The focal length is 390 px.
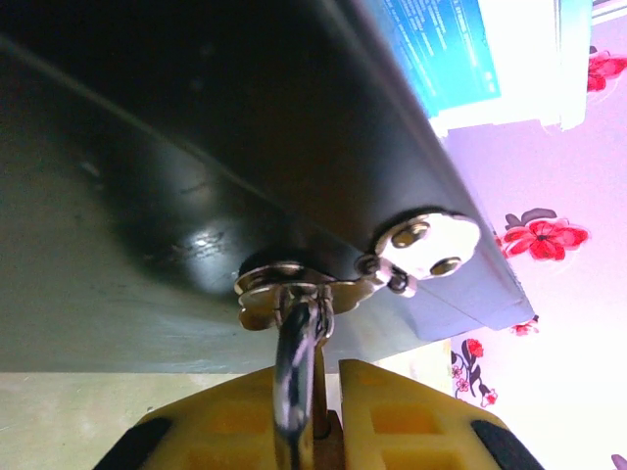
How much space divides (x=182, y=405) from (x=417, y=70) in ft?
1.16

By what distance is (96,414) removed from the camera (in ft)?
0.45

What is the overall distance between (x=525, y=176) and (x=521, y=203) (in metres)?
0.04

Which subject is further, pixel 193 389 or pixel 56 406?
pixel 193 389

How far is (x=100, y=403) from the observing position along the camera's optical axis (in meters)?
0.14

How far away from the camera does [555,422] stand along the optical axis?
0.55 meters

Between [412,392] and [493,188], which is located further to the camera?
[493,188]

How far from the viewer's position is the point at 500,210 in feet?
2.12

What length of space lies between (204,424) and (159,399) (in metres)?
0.11

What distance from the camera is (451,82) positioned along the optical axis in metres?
0.36

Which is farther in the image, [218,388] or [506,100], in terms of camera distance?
[506,100]

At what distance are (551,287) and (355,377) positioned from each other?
2.041 feet

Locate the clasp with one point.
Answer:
[285, 286]

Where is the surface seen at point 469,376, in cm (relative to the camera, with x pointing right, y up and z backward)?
(25.3, -23.0, -61.9)

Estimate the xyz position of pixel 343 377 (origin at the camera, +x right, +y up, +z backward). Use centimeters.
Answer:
(0.6, -3.0, -8.1)

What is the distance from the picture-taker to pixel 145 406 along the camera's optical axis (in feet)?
0.51

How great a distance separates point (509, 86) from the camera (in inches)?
13.78

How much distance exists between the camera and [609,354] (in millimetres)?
535
